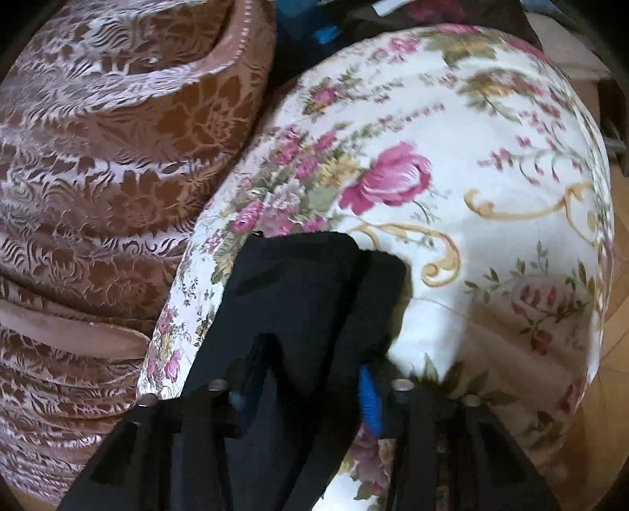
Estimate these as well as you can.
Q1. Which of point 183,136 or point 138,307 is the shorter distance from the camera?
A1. point 183,136

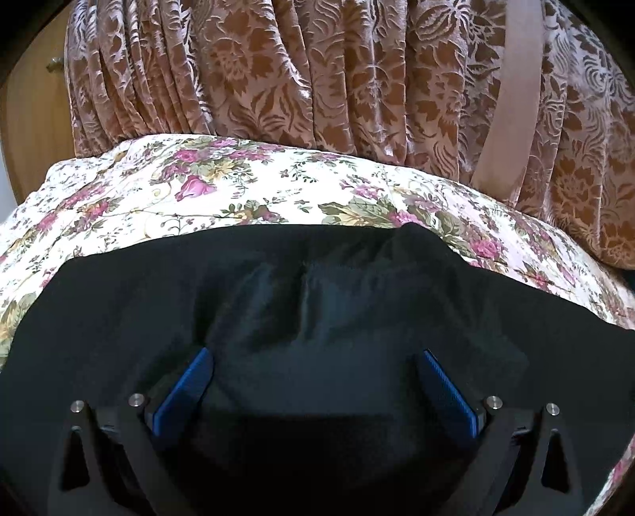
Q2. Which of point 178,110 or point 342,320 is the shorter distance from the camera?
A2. point 342,320

